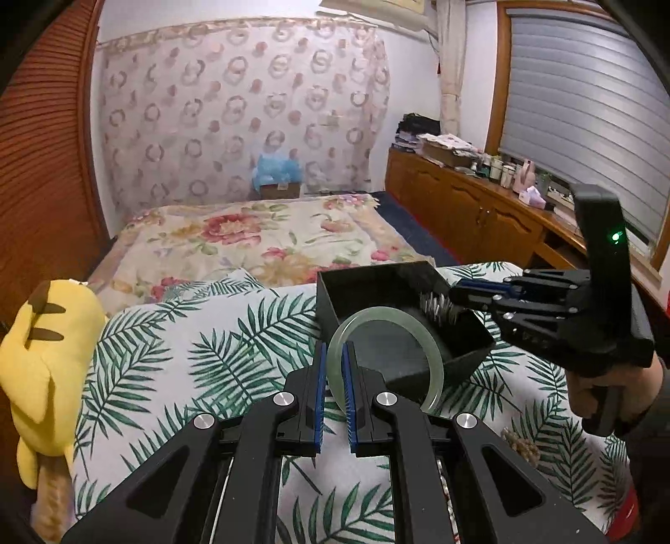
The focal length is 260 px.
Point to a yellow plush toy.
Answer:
(46, 356)

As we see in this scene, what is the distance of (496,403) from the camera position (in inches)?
7.72

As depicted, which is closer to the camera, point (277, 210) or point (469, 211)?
point (277, 210)

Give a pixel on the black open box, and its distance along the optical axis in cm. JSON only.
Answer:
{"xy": [369, 285], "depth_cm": 26.6}

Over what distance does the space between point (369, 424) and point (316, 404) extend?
1.8cm

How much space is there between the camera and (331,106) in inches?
64.49

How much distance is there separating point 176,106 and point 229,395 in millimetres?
1989

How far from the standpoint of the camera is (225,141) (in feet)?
5.093

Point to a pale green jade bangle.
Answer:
(434, 356)

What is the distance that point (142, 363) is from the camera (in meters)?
0.195

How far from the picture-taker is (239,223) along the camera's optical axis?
1.061 meters

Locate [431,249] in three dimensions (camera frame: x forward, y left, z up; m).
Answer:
(1.006, -0.397, 0.145)

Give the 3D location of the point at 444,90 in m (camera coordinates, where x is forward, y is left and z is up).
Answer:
(1.509, -0.891, 1.578)

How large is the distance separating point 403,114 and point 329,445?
2392 millimetres

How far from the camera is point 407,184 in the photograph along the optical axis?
1.909m

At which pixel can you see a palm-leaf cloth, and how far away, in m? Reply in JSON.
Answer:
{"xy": [210, 347], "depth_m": 0.226}

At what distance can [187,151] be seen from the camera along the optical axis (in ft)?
4.819

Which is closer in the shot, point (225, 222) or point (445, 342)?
point (445, 342)

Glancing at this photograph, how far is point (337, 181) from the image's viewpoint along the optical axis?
2029mm

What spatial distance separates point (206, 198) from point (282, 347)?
1.915 metres

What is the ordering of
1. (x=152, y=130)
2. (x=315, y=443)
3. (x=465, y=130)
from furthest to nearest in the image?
1. (x=465, y=130)
2. (x=152, y=130)
3. (x=315, y=443)

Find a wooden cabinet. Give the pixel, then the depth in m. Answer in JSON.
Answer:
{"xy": [469, 209], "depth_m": 1.385}
